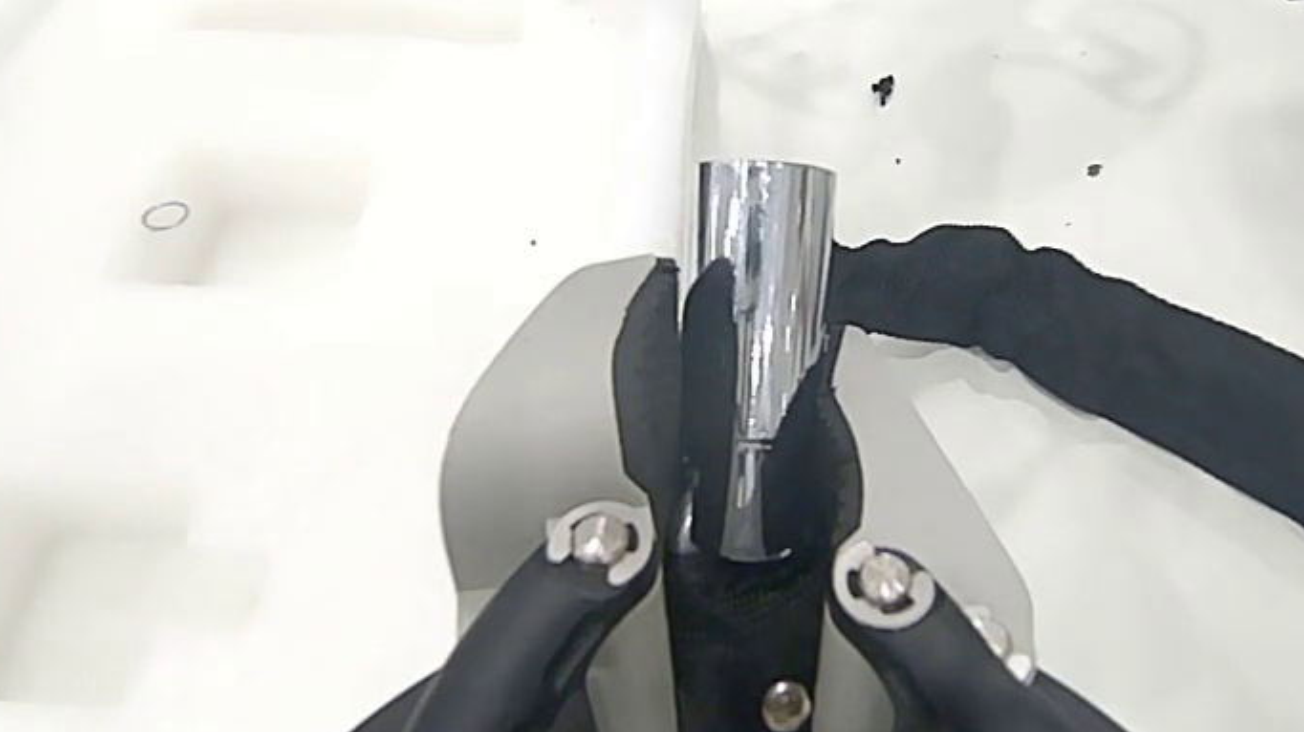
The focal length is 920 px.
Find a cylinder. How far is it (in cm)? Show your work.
Position in the image: (761, 247)
Edge pixels: (744, 561), (763, 162)
Size in pixels = √((763 - 744)² + (561 - 162)²) = 399 px
Physical size ≈ 5.0 cm
Distance from the camera = focal length · physical size / size in pixels = 920 · 5.0 / 399 = 11.5 cm
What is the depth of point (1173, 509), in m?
0.215
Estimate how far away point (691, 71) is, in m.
0.248
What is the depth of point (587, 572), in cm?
8.2
